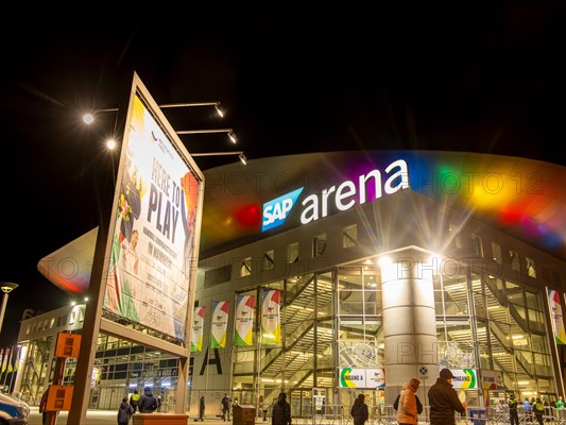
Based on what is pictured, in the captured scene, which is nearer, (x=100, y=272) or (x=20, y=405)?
(x=100, y=272)

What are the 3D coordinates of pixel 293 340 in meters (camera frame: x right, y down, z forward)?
(0.76, 9.13, 34.18)

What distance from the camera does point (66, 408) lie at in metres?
7.39

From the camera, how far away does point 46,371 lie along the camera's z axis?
69.5m

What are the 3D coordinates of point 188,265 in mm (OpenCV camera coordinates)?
(-2501, 1392, 12719)

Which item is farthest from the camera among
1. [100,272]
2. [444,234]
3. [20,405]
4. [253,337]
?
[253,337]

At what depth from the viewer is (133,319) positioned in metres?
9.32

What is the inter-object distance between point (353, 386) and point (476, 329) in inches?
325

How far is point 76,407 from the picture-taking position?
7.40 meters

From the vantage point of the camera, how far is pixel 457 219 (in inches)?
1209

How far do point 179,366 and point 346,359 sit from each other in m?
18.9

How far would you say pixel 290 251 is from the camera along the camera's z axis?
3581cm

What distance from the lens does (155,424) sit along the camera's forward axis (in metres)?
9.37

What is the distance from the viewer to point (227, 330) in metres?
37.6

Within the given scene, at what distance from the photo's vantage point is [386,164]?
3560 cm

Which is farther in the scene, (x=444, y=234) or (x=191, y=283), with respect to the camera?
(x=444, y=234)

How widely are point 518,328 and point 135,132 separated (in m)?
34.4

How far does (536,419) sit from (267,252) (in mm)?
20622

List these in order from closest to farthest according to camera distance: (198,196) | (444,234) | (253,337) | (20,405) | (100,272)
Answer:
(100,272) → (20,405) → (198,196) → (444,234) → (253,337)

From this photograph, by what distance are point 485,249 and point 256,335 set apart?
17557mm

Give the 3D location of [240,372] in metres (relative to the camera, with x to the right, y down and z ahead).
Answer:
(-3.17, 11.93, 35.82)

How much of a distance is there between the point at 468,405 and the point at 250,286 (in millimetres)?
17215
